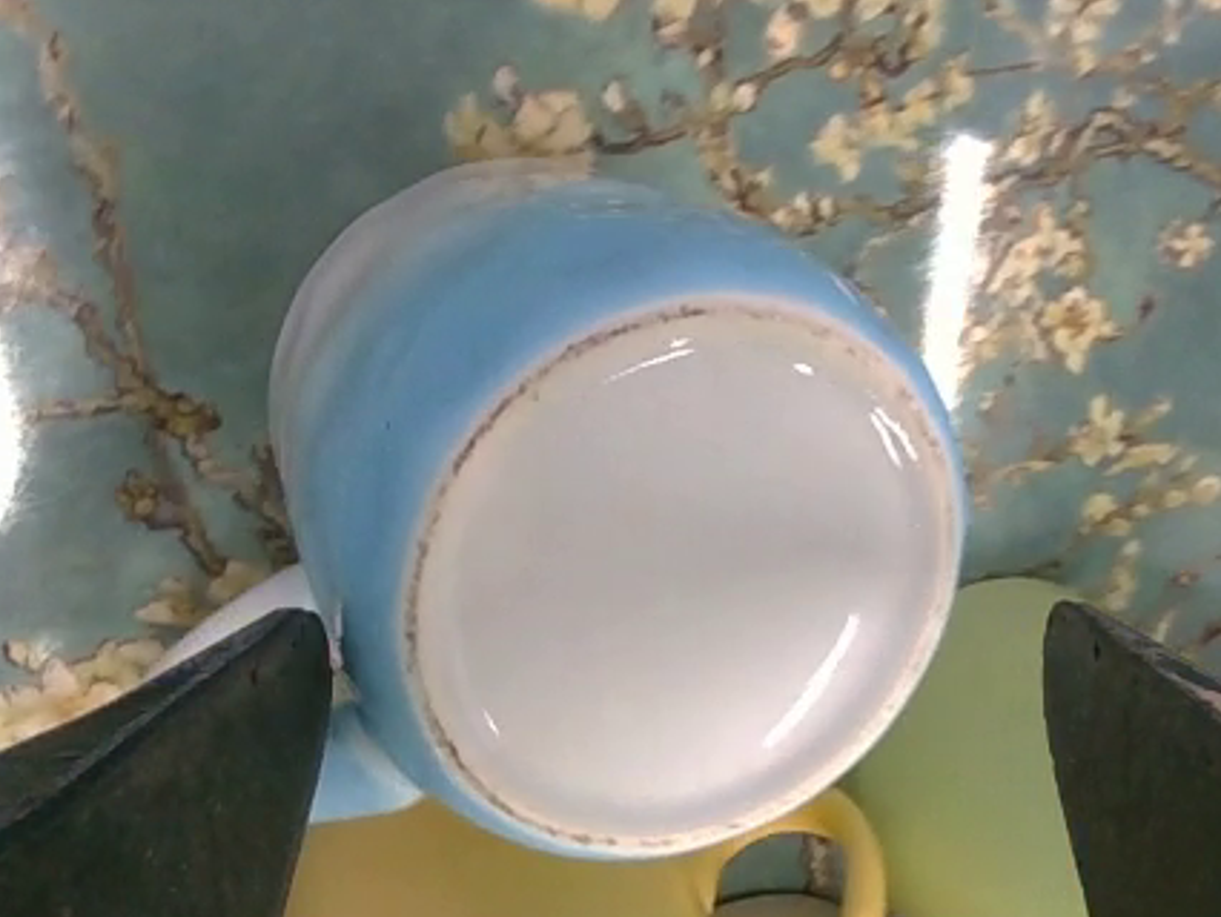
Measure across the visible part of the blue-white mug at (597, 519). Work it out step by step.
Real size: about 7.3 cm
Opposite edges: (490, 829), (705, 210)
Apparent size = sqrt((705 - 490)^2 + (829 - 210)^2) = 655 px
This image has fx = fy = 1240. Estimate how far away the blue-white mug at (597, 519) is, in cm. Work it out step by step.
Depth = focal length * real size / apparent size = 1240 * 7.3 / 655 = 13.8 cm
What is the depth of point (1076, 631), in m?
0.14
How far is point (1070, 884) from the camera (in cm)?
21.4
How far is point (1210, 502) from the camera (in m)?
0.30
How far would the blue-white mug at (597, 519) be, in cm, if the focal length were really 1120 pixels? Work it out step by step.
Depth = focal length * real size / apparent size = 1120 * 7.3 / 655 = 12.5 cm
